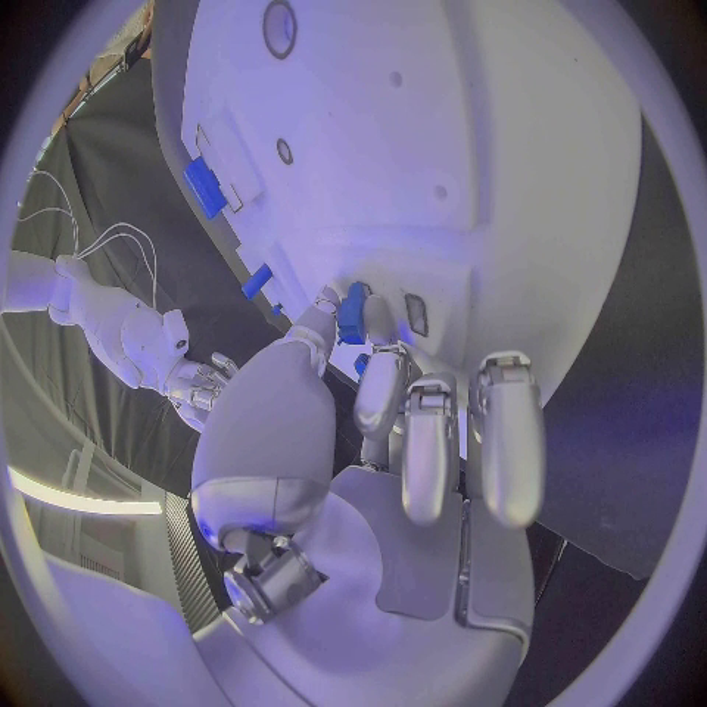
- Estimate depth: point (x=255, y=233). Reply in plain English.
- Looks like 21.1 centimetres.
- Seen from the camera, which is farther off, point (x=407, y=293) or point (x=230, y=224)? Reply in plain English.
- Point (x=230, y=224) sits farther back.
- Which of the two, point (x=318, y=237) or point (x=290, y=246), is further from the camera? Reply in plain English.
- point (x=290, y=246)
- Range to point (x=270, y=155)? Reply in plain English.
- The camera is 9.8 centimetres from point (x=270, y=155).
